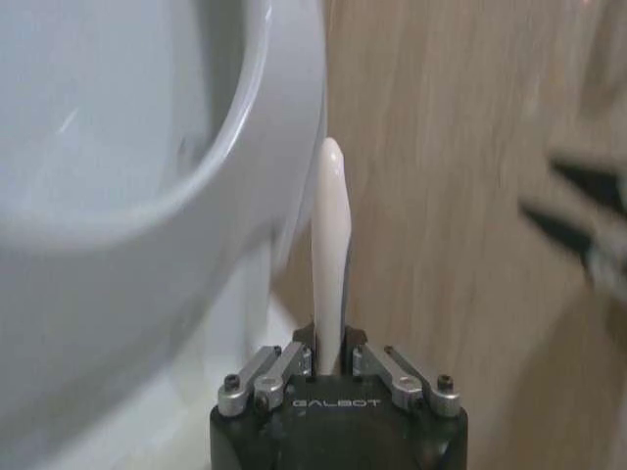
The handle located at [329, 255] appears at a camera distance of 176 millimetres.
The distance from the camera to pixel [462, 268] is 515 millimetres.
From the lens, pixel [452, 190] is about 502 millimetres away.
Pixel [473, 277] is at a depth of 511 millimetres.
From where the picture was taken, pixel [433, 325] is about 550 millimetres away.
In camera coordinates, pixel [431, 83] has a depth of 488 millimetres.
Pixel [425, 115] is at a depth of 499 millimetres.
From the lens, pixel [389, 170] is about 535 millimetres away.
